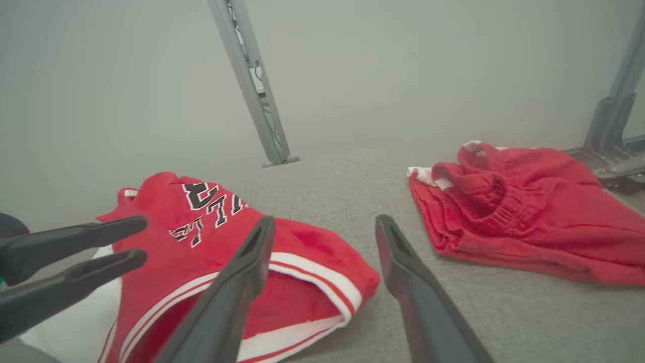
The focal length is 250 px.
The distance from the camera to pixel [230, 276] comes out to 7.3 centimeters.
Pixel [319, 235] lies at a distance from pixel [230, 276] of about 11.8 centimeters.
Of the pair pixel [147, 113] and pixel [334, 260], the one farther out is pixel [147, 113].
The range from the camera to pixel [234, 114] is 66.8 centimeters.
